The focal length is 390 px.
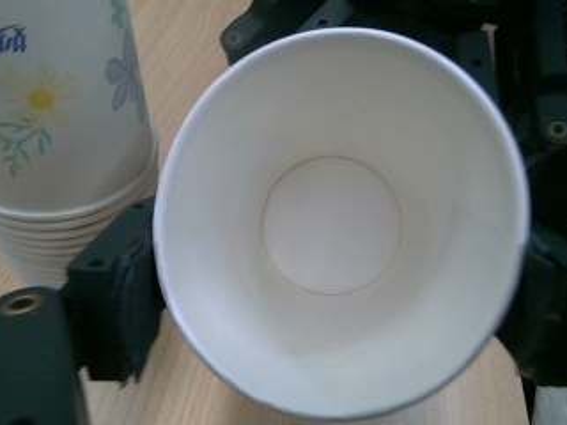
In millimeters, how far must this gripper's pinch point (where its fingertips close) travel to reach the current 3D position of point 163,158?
187

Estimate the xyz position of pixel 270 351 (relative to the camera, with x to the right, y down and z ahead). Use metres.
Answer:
(-0.003, 0.030, 0.082)

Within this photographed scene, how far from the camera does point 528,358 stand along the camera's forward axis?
0.232 ft

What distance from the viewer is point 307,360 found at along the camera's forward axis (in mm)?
83

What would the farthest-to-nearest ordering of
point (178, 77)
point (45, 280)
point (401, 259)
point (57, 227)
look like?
point (178, 77), point (45, 280), point (57, 227), point (401, 259)

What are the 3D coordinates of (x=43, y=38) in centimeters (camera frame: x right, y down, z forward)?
(-5.7, -4.1, 8.9)

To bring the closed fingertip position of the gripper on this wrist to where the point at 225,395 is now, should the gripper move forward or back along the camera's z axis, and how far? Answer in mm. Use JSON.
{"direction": "forward", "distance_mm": 81}

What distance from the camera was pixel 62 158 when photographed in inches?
4.44

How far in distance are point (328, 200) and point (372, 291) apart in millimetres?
27

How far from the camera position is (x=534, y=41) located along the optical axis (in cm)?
12.0

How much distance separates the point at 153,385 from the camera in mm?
187

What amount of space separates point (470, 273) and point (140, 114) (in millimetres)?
112

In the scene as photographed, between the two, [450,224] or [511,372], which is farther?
[511,372]

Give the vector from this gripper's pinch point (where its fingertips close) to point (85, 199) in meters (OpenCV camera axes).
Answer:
(-0.074, -0.006, 0.016)

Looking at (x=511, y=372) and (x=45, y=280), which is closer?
(x=45, y=280)

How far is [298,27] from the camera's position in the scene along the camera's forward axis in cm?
13.9

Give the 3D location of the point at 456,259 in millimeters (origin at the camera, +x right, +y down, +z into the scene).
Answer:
(37, 10, 84)

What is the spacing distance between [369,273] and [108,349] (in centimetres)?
6.8

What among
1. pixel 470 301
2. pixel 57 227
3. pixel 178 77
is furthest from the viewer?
pixel 178 77

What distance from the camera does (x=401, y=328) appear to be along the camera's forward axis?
8.5 centimetres

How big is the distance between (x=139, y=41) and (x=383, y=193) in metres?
0.32

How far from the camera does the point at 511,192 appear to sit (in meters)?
0.07

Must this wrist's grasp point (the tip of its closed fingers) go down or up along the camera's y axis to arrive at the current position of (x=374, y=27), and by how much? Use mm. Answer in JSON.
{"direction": "up", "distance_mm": 67}

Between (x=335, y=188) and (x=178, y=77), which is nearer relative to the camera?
(x=335, y=188)

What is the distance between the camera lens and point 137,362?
74 millimetres

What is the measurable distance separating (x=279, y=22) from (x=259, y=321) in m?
0.10

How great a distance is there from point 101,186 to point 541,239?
12.4 centimetres
